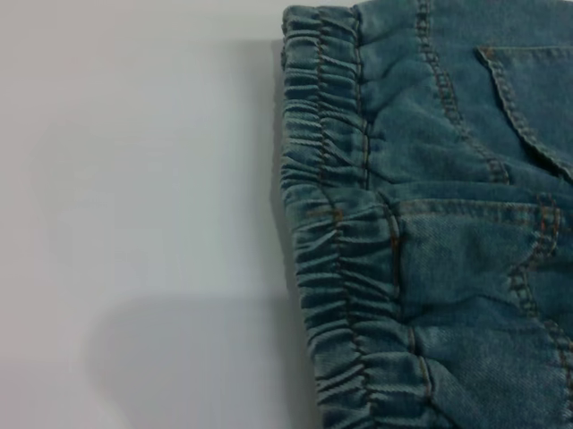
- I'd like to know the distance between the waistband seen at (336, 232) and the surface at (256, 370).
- Roughly 2.5 in.
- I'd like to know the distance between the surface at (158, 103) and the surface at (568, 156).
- Roughly 8.4 in.
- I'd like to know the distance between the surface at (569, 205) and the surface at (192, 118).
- Roughly 7.2 in.
